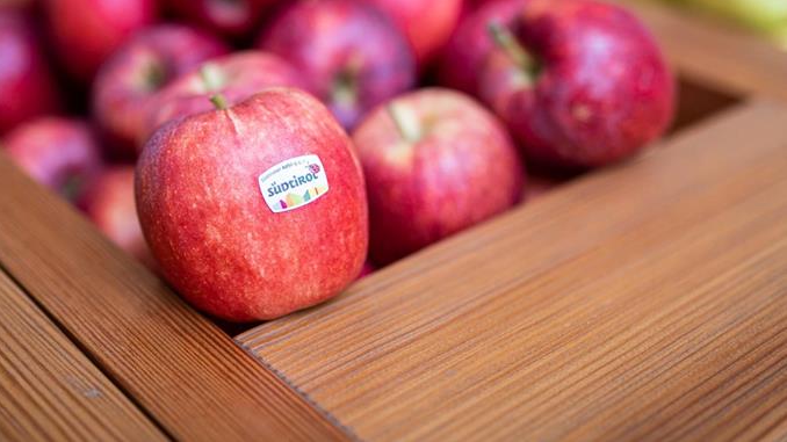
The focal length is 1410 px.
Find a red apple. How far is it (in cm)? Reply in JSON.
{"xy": [254, 207], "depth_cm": 45.0}
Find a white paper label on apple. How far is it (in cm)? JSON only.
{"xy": [294, 183], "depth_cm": 45.2}
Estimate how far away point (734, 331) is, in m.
0.454
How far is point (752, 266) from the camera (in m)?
0.485
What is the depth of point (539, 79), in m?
0.562
